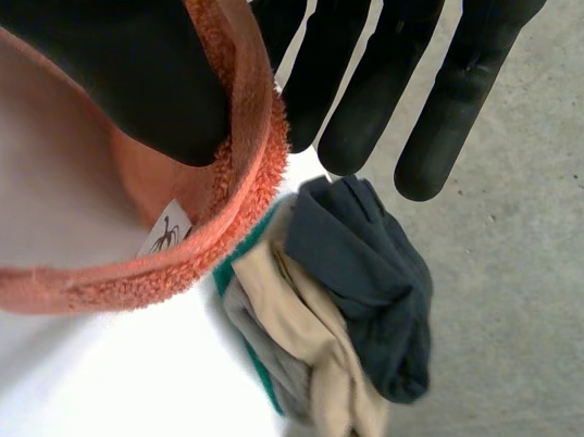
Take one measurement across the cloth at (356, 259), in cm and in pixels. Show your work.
Real size ≈ 20.7 cm
Endpoints: (306, 184), (427, 365)
Apparent size = √((427 − 306)² + (365 − 184)²) = 218 px
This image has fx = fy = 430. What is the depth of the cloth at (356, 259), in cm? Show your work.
Distance = focal length × real size / apparent size = 430 × 20.7 / 218 = 40.8 cm
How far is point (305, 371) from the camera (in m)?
0.412
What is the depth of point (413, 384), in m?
0.373
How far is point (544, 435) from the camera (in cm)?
91.3
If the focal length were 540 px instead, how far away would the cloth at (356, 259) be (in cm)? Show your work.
Distance = focal length × real size / apparent size = 540 × 20.7 / 218 = 51.3 cm
